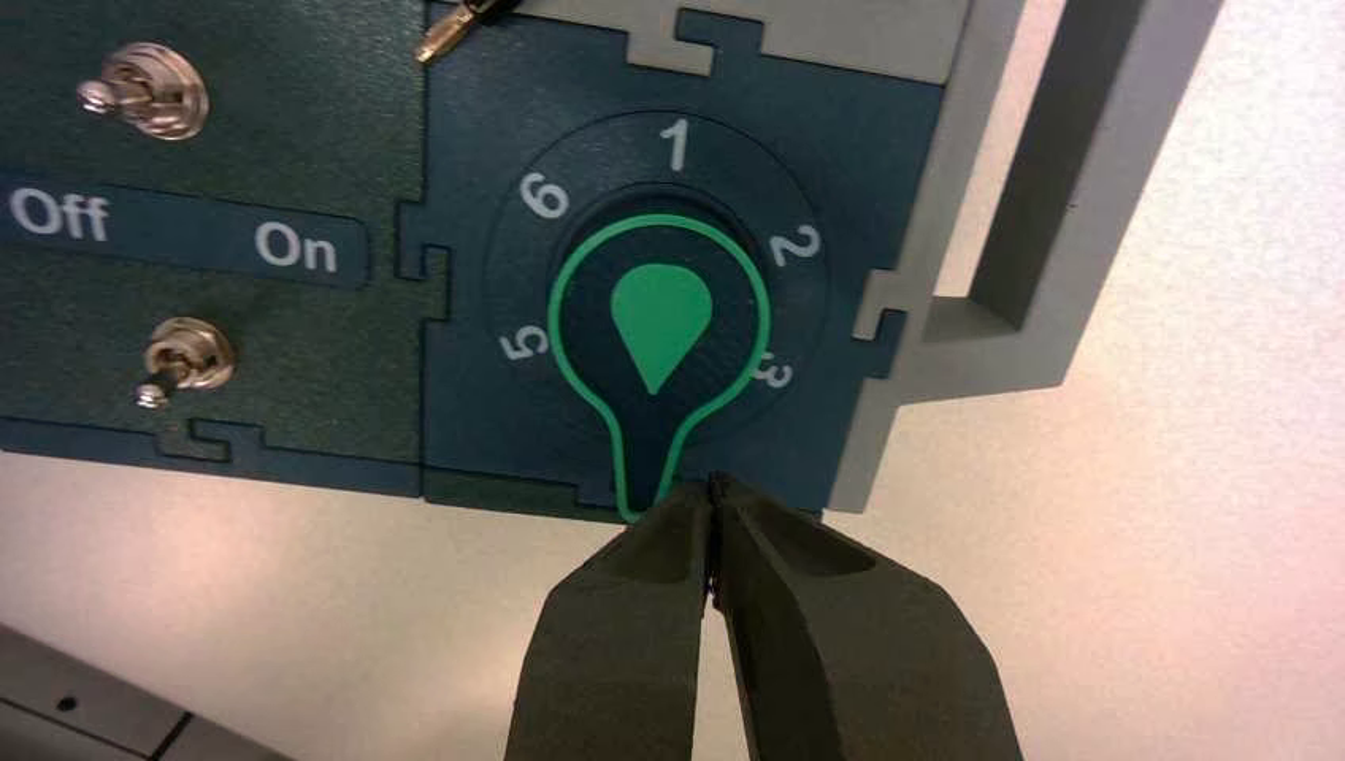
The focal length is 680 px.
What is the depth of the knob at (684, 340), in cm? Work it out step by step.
Real size ≈ 4.1 cm
Endpoints: (573, 388), (770, 304)
Apparent size = √((770 − 573)² + (388 − 304)²) = 214 px
Depth = focal length × real size ÷ apparent size = 680 × 4.1 ÷ 214 = 13.0 cm
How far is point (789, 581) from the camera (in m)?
0.086
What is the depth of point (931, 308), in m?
0.159
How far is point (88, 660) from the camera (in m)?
0.298
